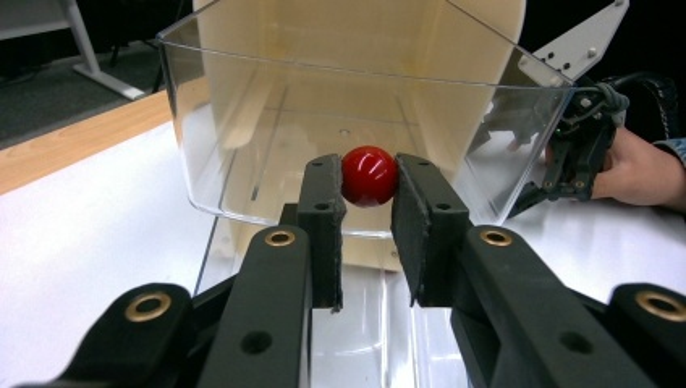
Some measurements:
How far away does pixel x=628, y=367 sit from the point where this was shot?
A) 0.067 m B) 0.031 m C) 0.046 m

C

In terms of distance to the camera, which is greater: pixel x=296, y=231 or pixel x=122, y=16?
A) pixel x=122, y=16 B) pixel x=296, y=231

A

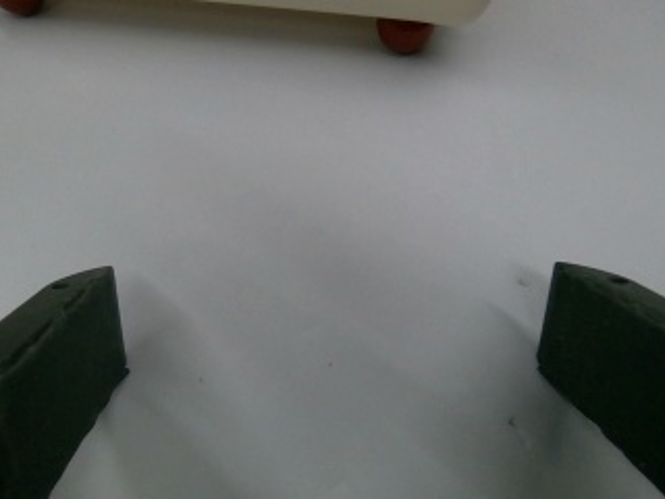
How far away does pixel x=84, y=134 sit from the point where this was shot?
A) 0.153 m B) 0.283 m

A

